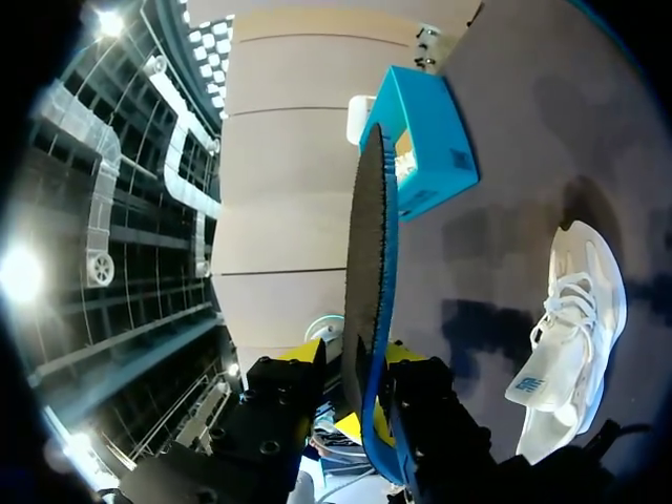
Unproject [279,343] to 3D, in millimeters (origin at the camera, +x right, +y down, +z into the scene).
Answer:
(-635, 766, 1805)

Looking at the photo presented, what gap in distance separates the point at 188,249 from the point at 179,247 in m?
0.53

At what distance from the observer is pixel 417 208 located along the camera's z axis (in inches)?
21.72

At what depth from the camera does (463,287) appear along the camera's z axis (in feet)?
1.43

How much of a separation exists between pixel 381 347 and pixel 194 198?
297.72 inches

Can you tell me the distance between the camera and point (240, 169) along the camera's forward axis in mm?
1602

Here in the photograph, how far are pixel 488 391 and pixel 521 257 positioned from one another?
0.27 m

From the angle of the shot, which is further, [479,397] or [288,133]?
[288,133]

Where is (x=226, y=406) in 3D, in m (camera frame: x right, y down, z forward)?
(-4.825, 5.763, 6.122)

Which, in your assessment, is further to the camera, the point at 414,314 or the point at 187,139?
the point at 187,139

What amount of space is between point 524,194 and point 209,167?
808.7 cm

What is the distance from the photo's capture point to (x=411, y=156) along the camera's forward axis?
0.43 meters

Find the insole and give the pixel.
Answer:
(368, 232)

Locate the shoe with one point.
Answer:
(572, 336)

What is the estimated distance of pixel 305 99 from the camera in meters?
1.53

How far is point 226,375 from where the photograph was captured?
7.03 metres

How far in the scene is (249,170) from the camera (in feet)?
5.32

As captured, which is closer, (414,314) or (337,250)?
(414,314)

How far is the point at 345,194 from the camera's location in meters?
1.82
